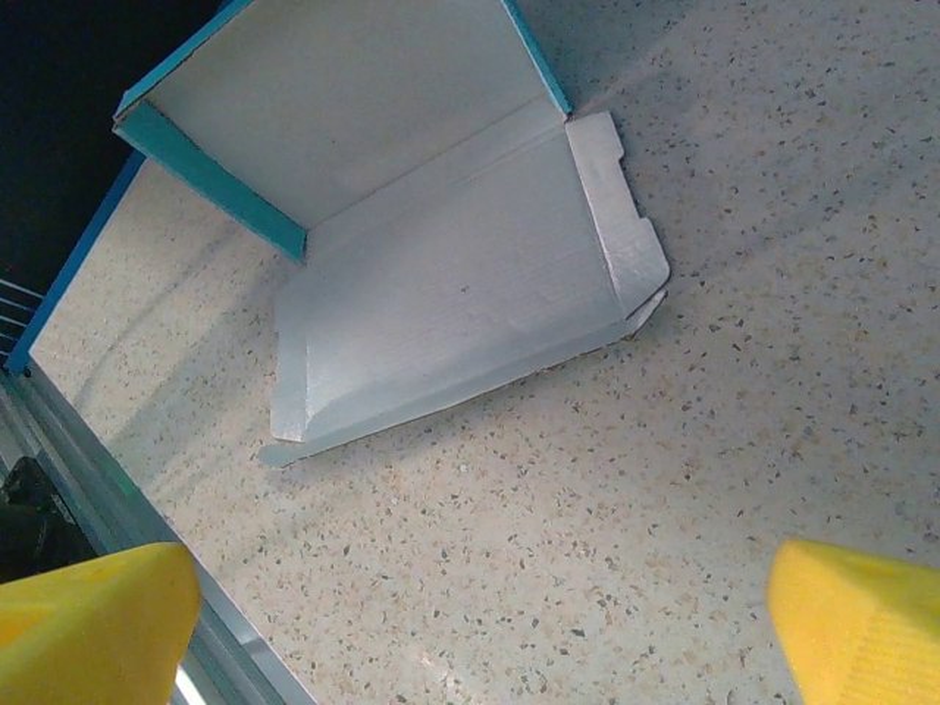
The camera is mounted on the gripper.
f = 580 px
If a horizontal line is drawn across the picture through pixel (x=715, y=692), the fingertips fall above it.
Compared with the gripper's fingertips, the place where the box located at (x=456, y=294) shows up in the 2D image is higher.
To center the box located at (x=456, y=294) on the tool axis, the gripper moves 1.1 centimetres left and 3.4 centimetres down.
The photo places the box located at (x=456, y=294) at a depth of 31.0 centimetres.
